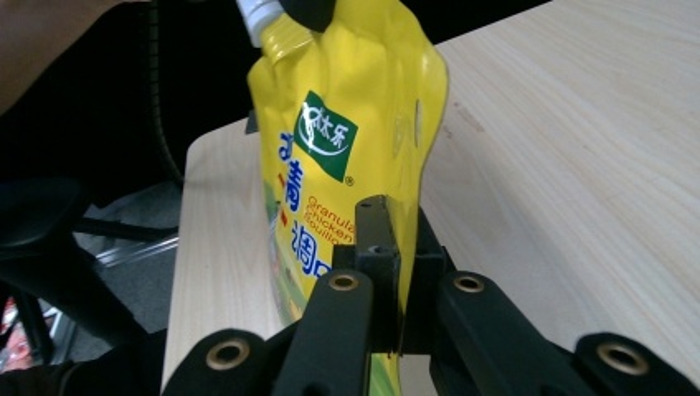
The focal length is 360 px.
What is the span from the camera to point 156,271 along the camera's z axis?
1258mm

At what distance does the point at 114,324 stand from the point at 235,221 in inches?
12.98

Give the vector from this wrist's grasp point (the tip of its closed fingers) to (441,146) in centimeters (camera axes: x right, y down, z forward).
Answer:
(7.2, -5.2, 20.3)

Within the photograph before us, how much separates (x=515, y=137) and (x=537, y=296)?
0.140 metres

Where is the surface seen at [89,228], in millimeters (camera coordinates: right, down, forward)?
(-872, 103, 1196)

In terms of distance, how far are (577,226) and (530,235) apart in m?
0.029

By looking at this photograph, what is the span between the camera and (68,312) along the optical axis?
1.536 ft

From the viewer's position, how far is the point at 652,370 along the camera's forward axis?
5.0cm

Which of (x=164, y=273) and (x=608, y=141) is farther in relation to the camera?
(x=164, y=273)

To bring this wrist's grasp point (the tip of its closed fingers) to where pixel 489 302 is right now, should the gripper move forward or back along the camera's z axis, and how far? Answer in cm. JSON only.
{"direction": "back", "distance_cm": 5.1}

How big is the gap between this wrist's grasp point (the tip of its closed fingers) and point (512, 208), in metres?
0.179

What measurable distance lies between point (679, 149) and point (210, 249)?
36.4cm

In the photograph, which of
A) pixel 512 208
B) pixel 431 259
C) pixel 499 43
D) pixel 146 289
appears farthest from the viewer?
pixel 146 289

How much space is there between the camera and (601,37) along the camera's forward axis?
1.159 feet

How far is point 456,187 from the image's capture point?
0.923 feet

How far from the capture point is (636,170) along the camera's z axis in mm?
247

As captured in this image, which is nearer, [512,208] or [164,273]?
[512,208]

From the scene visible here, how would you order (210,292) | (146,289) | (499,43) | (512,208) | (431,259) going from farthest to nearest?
1. (146,289)
2. (499,43)
3. (210,292)
4. (512,208)
5. (431,259)

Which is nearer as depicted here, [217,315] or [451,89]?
[217,315]

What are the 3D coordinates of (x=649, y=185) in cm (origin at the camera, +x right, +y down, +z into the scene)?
(20.0, -0.8, 23.8)

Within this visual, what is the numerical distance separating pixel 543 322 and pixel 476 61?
283 mm

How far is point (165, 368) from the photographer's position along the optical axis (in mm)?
246

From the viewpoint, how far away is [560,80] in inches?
12.93

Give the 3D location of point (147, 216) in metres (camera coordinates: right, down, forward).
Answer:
(-0.807, 0.077, 1.428)

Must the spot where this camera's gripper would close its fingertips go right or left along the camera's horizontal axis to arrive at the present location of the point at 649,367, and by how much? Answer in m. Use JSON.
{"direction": "right", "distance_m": 0.033}

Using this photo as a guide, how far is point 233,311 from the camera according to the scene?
26.2 centimetres

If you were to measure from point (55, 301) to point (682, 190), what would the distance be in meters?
0.635
